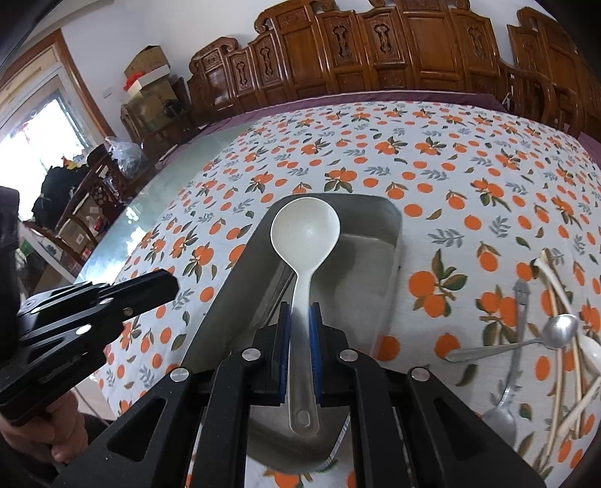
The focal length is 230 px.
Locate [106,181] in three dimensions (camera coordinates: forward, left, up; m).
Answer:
(1.082, 1.280, 0.475)

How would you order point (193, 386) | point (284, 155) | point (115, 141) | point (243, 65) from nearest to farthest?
point (193, 386) → point (284, 155) → point (243, 65) → point (115, 141)

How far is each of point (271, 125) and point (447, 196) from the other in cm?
51.4

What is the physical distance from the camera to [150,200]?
55.3 cm

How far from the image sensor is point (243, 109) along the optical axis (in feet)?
4.422

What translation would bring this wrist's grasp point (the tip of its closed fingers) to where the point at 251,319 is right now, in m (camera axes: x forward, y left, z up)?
(0.078, 0.046, -0.025)

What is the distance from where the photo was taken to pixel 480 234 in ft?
0.596

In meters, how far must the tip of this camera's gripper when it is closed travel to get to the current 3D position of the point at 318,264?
0.048

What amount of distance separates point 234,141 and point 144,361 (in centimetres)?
58.4

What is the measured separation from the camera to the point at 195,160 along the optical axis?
61.2 centimetres

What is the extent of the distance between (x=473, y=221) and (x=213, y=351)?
0.279 meters

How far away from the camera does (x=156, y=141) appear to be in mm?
1357

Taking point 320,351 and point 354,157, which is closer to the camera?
point 320,351

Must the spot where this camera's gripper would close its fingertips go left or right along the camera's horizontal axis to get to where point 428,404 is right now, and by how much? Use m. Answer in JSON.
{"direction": "right", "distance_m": 0.038}

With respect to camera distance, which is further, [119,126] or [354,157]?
[119,126]

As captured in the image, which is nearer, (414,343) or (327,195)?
(414,343)

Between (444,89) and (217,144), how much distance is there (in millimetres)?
1044

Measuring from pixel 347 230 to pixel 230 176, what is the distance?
303 millimetres

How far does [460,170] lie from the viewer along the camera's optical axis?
243 millimetres

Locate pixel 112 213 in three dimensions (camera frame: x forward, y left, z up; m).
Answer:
(0.902, 0.969, 0.208)

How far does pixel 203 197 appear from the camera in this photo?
41.3 cm

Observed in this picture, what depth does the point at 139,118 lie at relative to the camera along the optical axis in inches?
51.41

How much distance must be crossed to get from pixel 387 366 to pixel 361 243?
0.386ft

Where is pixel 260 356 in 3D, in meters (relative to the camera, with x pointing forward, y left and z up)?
(0.078, 0.014, -0.038)

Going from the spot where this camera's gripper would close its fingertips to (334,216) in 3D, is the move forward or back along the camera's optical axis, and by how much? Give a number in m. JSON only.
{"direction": "forward", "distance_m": 0.049}

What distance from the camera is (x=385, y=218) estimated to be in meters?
0.188

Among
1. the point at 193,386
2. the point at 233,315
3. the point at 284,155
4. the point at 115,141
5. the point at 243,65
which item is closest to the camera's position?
the point at 193,386
